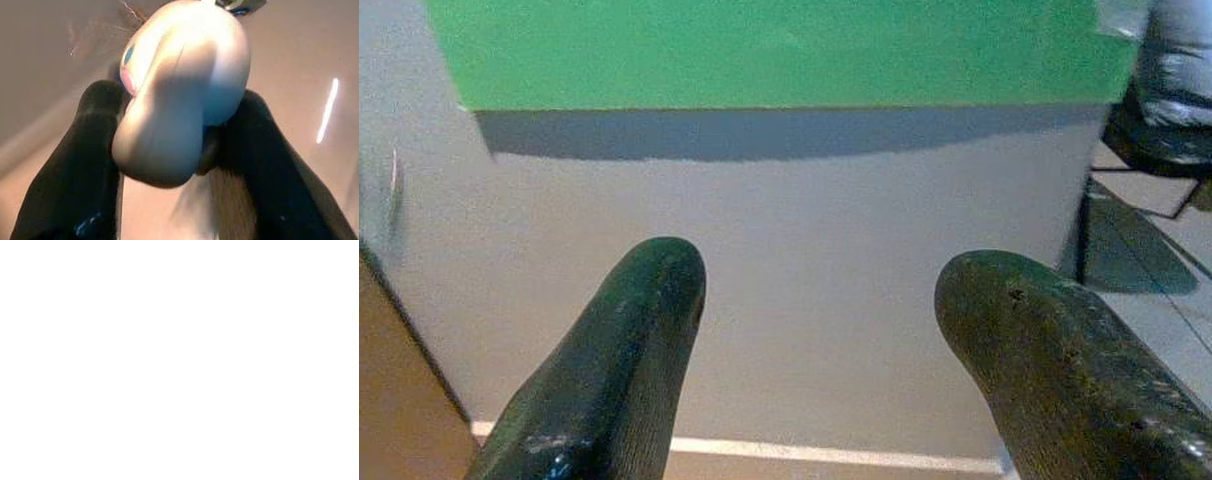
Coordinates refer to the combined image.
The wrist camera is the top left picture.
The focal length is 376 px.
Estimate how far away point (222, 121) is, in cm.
7.6
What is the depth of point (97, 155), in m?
0.067
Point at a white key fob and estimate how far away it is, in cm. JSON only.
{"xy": [182, 79], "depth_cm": 6.9}
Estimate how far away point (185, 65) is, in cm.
7.0
